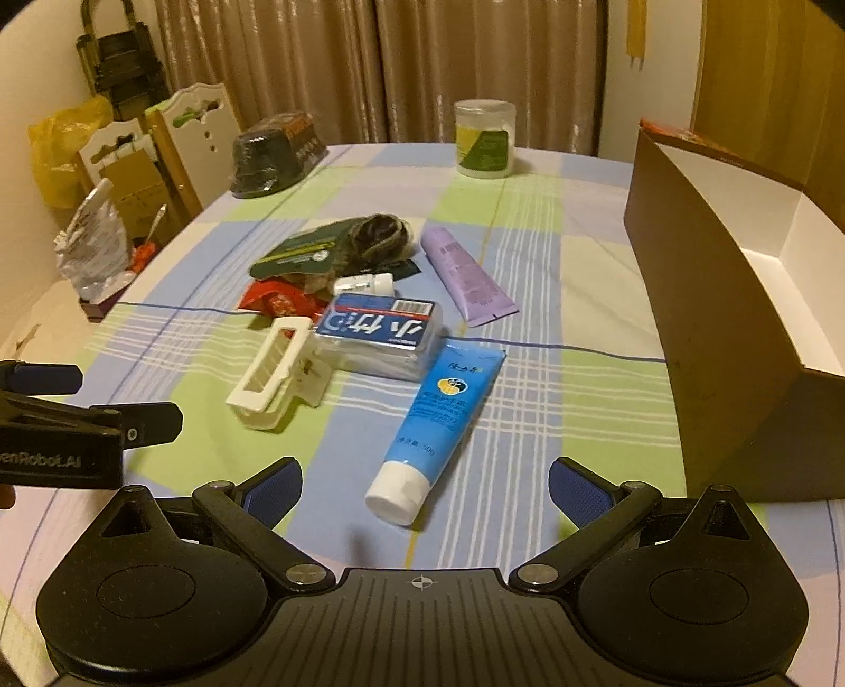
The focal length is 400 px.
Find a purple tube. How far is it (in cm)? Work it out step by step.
Location: (468, 275)
Endpoints: (447, 292), (478, 263)
Apparent span = sqrt((478 - 447)**2 + (292 - 263)**2) = 42 px
True span ~ 3.6 cm
Distance from the camera = focal length * true span / apparent span = 400 * 3.6 / 42 = 34.3 cm
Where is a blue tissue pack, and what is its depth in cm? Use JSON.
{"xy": [379, 333], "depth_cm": 25.8}
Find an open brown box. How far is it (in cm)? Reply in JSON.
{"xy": [739, 296], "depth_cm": 15.2}
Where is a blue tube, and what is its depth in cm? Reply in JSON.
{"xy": [438, 417], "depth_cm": 22.2}
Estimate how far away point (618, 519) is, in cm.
7.2
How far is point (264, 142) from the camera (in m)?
0.468
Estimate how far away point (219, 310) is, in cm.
33.9
